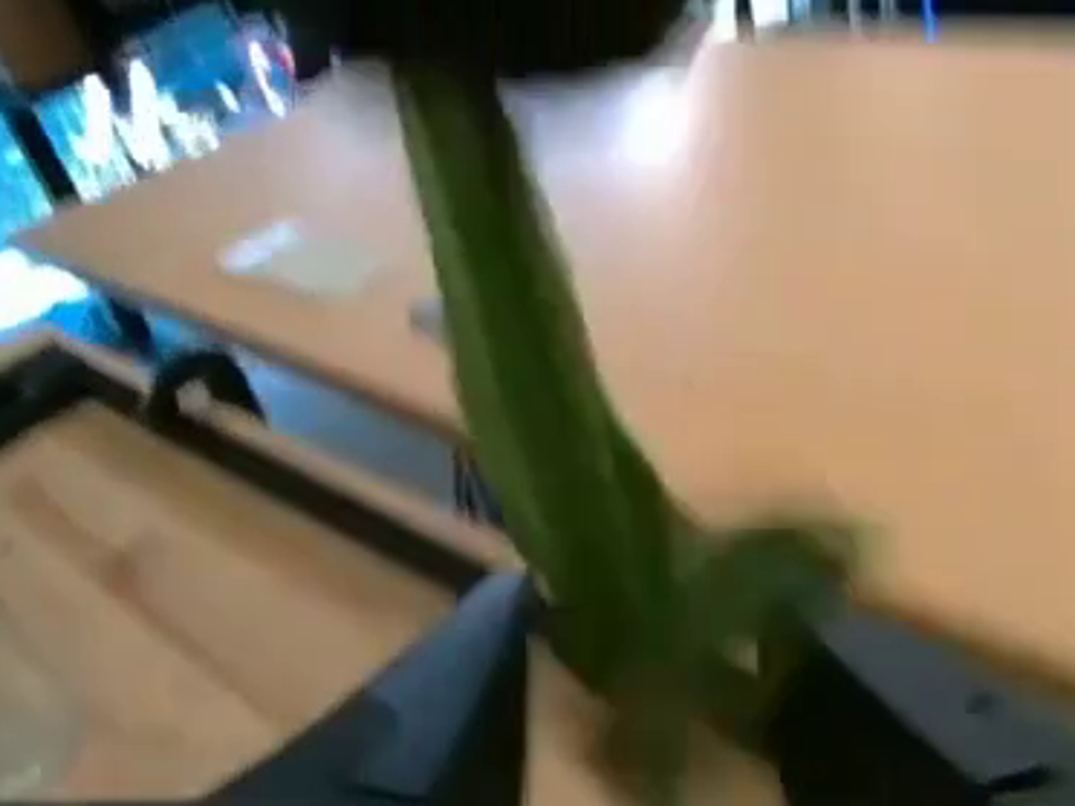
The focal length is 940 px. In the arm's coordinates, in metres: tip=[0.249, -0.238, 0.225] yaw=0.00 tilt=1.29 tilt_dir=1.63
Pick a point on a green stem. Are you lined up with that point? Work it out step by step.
Green stem: pixel (547, 478)
Where the gripper would land, going straight down: (657, 609)
Gap right in the image ≈ -0.010 m
Gap up in the image ≈ 0.006 m
Image right, in the arm's axes = (cos(yaw), sin(yaw)) = (cos(0.00), sin(0.00)) = (1.000, 0.000)
Image up, in the arm's axes = (-sin(yaw), cos(yaw)) = (0.000, 1.000)
Move = gap right * image right + gap up * image up = -0.010 * (1.000, 0.000) + 0.006 * (0.000, 1.000) = (-0.010, 0.006) m
New position = tip + move = (0.249, -0.238) + (-0.010, 0.006) = (0.239, -0.232) m
Distance to move = sqrt((-0.010)^2 + 0.006^2) = 0.012 m
Lined up (within 0.02 m)? 0.012 < 0.02, so yes
